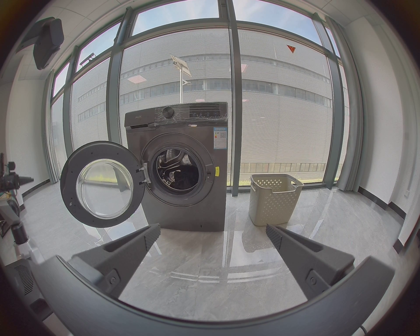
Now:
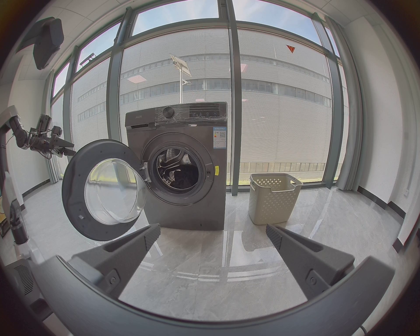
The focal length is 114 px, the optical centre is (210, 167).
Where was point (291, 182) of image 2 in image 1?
[292, 182]
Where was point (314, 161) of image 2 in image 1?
[314, 161]
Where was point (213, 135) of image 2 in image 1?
[213, 135]
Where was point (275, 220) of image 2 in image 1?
[275, 221]
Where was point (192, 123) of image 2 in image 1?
[193, 123]
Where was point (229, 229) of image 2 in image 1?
[229, 230]
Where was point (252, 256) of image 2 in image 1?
[252, 257]
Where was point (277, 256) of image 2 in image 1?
[277, 257]
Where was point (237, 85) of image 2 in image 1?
[238, 86]
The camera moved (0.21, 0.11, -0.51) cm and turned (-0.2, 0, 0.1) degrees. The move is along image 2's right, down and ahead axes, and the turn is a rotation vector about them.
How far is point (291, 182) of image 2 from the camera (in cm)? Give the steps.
In image 1: (292, 182)
Lens distortion: too large to triangulate
Depth ~ 87.8 cm
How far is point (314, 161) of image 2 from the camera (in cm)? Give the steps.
In image 1: (314, 161)
Lens distortion: too large to triangulate
Depth ~ 120.5 cm
